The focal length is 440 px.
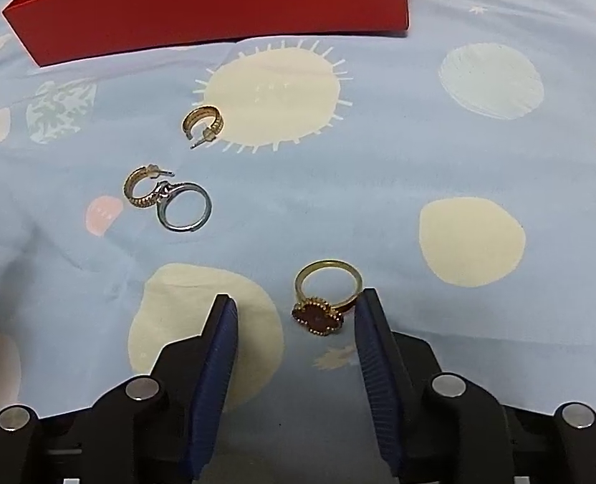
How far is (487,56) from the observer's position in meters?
0.17

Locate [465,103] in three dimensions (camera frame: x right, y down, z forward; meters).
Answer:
(0.066, -0.053, 0.159)

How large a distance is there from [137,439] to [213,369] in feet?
0.10

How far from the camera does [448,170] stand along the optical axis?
146 mm

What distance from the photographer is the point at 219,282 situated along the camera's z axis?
0.14m

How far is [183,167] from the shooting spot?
0.556ft

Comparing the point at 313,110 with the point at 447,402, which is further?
the point at 313,110

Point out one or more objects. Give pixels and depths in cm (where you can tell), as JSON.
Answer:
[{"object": "dark red clover", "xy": [326, 298], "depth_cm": 13.3}, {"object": "silver ring", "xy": [186, 206]}]

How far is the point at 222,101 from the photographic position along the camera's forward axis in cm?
18.2

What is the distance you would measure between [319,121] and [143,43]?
12.0 centimetres

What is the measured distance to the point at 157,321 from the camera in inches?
5.44

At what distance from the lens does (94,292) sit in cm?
14.8

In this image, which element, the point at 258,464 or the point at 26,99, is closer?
the point at 258,464

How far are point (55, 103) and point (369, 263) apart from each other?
7.46 inches

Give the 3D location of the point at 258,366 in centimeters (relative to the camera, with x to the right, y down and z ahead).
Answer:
(-1.1, 3.7, 12.5)

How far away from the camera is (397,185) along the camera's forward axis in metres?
0.15

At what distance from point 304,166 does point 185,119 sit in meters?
0.06

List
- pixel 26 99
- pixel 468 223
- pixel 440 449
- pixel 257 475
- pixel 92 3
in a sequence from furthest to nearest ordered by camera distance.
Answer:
pixel 26 99
pixel 92 3
pixel 468 223
pixel 257 475
pixel 440 449
